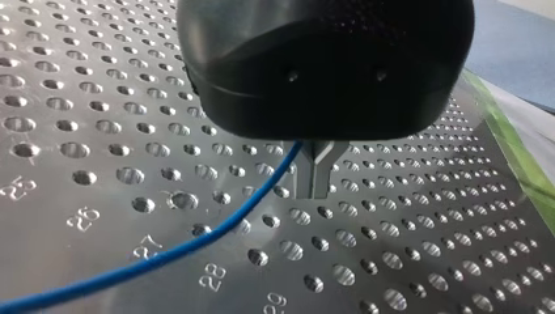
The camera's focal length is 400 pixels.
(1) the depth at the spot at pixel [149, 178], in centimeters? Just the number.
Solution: 13.7
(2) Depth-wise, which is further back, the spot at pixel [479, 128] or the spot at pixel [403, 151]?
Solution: spot at pixel [479, 128]
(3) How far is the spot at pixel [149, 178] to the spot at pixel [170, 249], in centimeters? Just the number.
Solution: 3.1
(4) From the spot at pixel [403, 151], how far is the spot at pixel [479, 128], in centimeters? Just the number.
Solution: 16.4
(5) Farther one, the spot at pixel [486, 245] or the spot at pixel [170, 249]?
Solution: spot at pixel [486, 245]
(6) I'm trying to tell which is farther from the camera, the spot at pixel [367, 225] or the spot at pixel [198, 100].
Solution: spot at pixel [198, 100]
